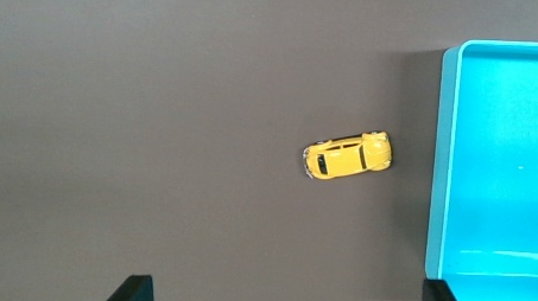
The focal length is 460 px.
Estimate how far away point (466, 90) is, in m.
0.58
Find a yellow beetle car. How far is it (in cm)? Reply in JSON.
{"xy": [360, 153], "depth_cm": 55.5}
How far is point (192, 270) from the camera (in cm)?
62.0
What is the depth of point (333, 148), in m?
0.56
